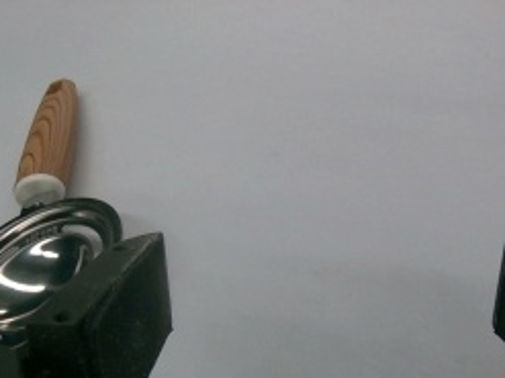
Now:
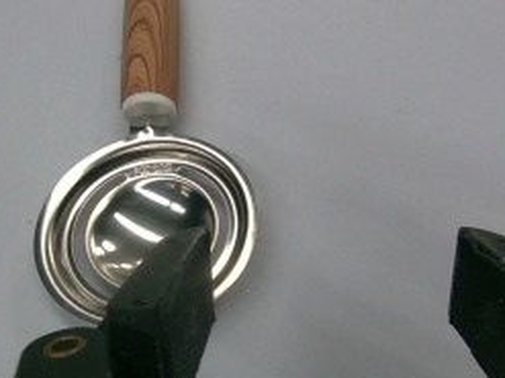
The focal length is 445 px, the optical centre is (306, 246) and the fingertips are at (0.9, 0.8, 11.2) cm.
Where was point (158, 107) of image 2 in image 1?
[47, 185]
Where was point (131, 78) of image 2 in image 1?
[22, 170]
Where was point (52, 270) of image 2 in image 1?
out of view
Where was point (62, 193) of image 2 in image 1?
out of view
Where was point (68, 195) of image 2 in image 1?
out of view
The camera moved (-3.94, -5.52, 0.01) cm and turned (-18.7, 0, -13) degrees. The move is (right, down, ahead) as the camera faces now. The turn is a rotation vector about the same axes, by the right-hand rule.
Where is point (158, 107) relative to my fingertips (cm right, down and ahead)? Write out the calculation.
Same point in image 1: (47, 185)
Lens distortion: small
Corrected for the turn = (47, 185) rotated by (18.7, 0, 13) degrees = (54, -43)
Disparity in y = -43 - 107 = -150 px
Pixels from centre = -43 - 246 = -289 px
Depth = (focal length * move down - pixels from centre * move ahead) / disparity = (445 * (-5.52) - (-289) * 0.01) / (-150) = (-2456.4 - (-2.89)) / (-150) = -2453.51 / (-150) = 16.4 cm
Right of the camera = (x - centre x) * depth / focal length = (158 - 306) * 16.4 / 445 = -5.5 cm
Down from the camera = (y - centre y) * depth / focal length = (107 - 246) * 16.4 / 445 = -5.1 cm
Offset = (right, down, depth) - fingertips = (-5.5, -5.1, 16.4) - (0.9, 0.8, 11.2) = (-6.4, -5.9, 5.2) cm
Between the fingers? no
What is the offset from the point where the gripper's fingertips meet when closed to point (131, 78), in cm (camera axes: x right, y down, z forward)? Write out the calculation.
Same point in image 1: (22, 170)
Lens distortion: small
Corrected for the turn = (22, 170) rotated by (18.7, 0, 13) degrees = (26, -69)
Disparity in y = -69 - 78 = -147 px
Pixels from centre = -69 - 246 = -315 px
Depth = (focal length * move down - pixels from centre * move ahead) / disparity = (445 * (-5.52) - (-315) * 0.01) / (-147) = (-2456.4 - (-3.15)) / (-147) = -2453.25 / (-147) = 16.7 cm
Right of the camera = (x - centre x) * depth / focal length = (131 - 306) * 16.7 / 445 = -6.6 cm
Down from the camera = (y - centre y) * depth / focal length = (78 - 246) * 16.7 / 445 = -6.3 cm
Offset = (right, down, depth) - fingertips = (-6.6, -6.3, 16.7) - (0.9, 0.8, 11.2) = (-7.5, -7.1, 5.5) cm
Between the fingers? no
